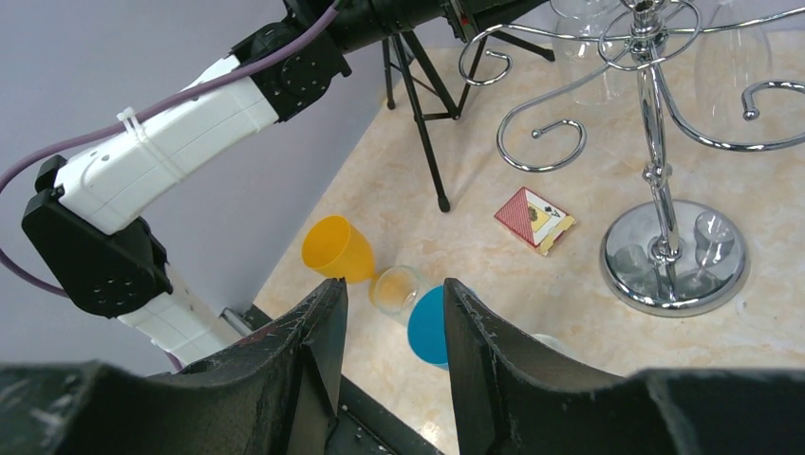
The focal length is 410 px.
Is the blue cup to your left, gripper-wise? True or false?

false

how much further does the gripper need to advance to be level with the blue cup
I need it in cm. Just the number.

11.9

